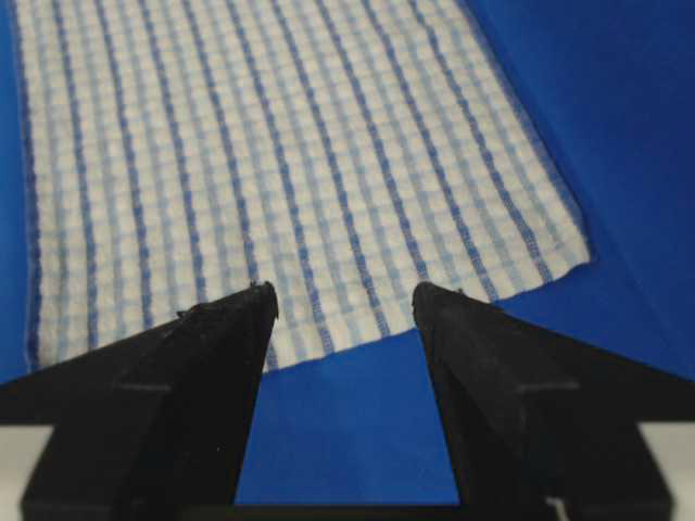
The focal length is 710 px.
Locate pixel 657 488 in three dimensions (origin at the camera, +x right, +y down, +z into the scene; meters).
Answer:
(0.035, 0.024, 0.078)

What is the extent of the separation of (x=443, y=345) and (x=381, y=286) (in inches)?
8.24

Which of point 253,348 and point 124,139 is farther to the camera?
point 124,139

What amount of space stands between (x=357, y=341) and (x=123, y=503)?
0.819 feet

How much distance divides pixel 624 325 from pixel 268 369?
0.532ft

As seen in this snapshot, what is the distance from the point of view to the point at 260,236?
35.8 centimetres

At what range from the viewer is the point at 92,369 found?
93 millimetres

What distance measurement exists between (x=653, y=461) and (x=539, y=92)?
342 mm

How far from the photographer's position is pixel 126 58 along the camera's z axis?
430 millimetres

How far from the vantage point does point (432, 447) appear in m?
0.300

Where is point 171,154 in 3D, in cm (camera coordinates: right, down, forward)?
(-9.5, -6.4, 38.9)

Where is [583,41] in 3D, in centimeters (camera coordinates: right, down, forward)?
(13.5, -12.9, 39.6)

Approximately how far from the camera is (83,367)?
0.094 meters

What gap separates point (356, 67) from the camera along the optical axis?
1.356ft

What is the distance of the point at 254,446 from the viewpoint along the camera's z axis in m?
0.305

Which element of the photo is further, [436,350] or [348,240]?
[348,240]

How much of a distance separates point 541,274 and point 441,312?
0.722 ft

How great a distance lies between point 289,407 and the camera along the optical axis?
1.024 ft

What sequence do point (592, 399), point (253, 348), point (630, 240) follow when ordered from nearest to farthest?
point (592, 399) < point (253, 348) < point (630, 240)

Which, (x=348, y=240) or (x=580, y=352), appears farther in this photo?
(x=348, y=240)

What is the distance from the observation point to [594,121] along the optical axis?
37.2 centimetres

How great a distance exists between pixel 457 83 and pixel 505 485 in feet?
1.053

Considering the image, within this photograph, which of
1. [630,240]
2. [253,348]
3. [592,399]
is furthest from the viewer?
[630,240]
